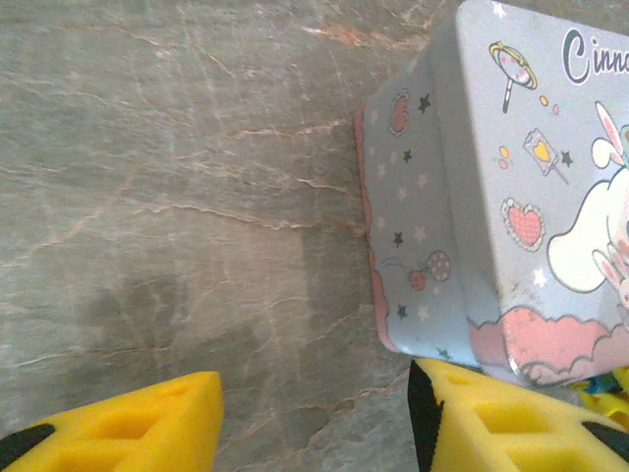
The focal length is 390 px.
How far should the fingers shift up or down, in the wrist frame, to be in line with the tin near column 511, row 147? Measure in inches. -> 1.7 in up.
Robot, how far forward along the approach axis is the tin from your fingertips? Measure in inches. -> 2.2 in ahead.
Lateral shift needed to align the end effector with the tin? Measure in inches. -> Roughly 2.5 in to the right for the tin.
